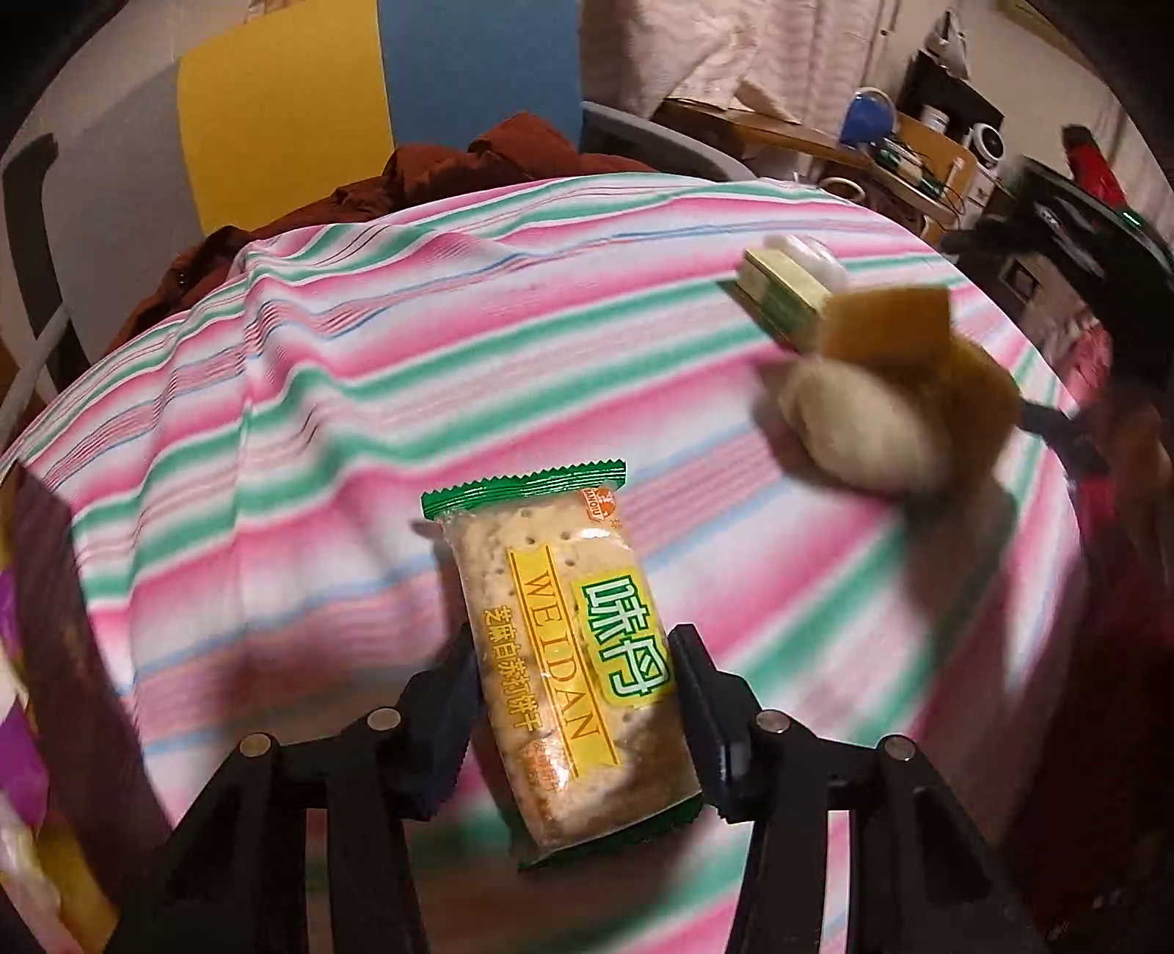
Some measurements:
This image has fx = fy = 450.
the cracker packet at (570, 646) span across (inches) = 1.8
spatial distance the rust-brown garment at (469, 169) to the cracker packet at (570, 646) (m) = 0.441
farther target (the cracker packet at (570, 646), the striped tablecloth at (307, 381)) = striped tablecloth
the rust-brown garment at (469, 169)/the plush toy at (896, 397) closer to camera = plush toy
